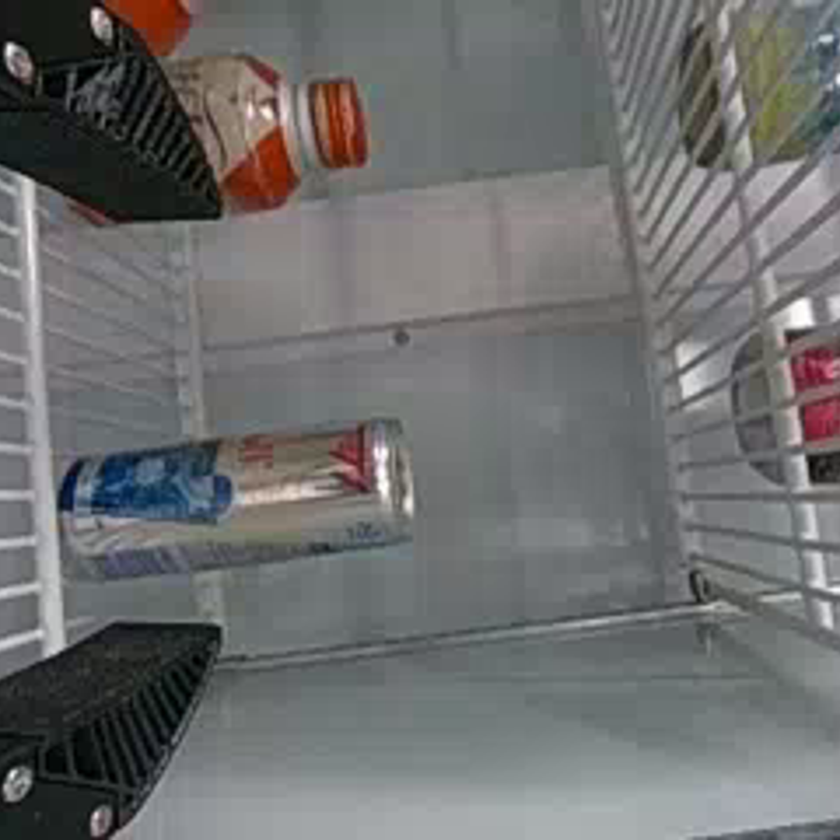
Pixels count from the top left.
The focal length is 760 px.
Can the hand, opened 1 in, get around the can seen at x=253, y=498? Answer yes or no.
no
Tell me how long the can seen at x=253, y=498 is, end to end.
5.3 in
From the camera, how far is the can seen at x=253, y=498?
11.4 in
